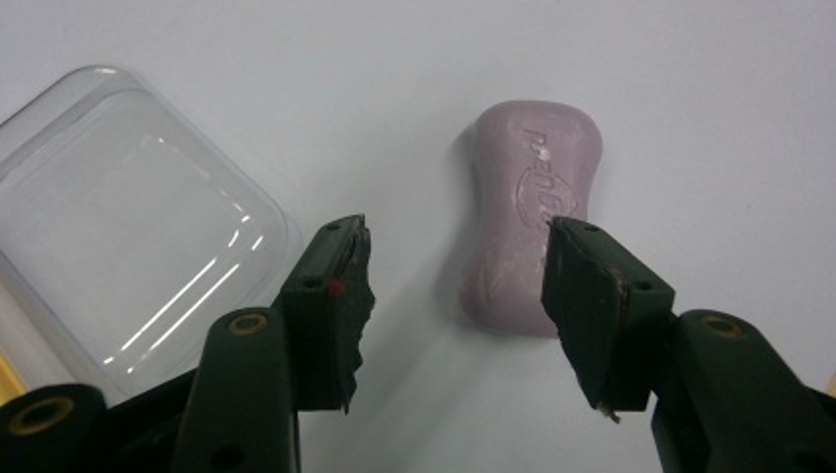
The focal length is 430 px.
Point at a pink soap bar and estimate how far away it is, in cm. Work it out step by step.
Pixel: (527, 211)
Endpoints: (522, 333), (540, 102)
Apparent size = √((540 - 522)² + (333 - 102)²) = 232 px
Real size ≈ 8.8 cm
Distance = focal length · real size / apparent size = 430 · 8.8 / 232 = 16.3 cm
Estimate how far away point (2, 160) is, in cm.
19.5
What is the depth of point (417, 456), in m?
0.160
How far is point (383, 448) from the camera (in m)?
0.161
